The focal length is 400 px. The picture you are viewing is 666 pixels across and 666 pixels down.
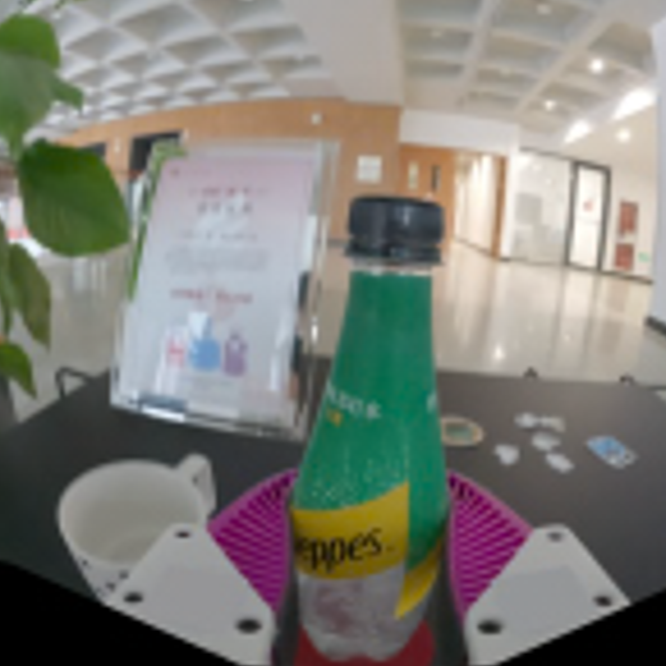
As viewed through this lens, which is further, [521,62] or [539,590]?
[521,62]

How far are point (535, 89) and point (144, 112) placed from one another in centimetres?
741.8

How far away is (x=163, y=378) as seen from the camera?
0.431 m

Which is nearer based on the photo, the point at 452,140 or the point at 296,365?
the point at 296,365

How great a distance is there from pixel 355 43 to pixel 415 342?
516.2 centimetres

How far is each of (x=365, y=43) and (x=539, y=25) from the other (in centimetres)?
211.8

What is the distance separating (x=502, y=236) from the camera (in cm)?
612.4

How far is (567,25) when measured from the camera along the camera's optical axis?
2796 millimetres

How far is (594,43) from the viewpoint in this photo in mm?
2911

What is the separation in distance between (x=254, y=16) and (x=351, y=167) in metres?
3.450

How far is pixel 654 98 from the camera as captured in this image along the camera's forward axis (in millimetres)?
2941

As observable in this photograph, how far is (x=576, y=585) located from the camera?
2.60 inches

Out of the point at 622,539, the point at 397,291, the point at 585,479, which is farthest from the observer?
the point at 585,479

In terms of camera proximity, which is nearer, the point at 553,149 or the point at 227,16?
the point at 227,16

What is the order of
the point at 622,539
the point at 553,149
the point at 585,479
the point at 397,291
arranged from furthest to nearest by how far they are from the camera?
the point at 553,149 > the point at 585,479 > the point at 622,539 > the point at 397,291

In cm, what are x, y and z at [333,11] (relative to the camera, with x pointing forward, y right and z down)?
(311.0, -8.5, -325.7)

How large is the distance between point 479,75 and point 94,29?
18.009ft

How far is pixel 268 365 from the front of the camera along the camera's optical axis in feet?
1.388

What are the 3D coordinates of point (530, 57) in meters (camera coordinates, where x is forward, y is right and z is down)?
(3.902, 2.549, -3.665)

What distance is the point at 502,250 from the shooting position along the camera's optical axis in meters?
6.153

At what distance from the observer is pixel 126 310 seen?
1.451ft

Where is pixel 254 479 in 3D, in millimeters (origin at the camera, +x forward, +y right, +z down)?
(348, -73, 135)

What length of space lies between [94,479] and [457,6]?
16.035 feet
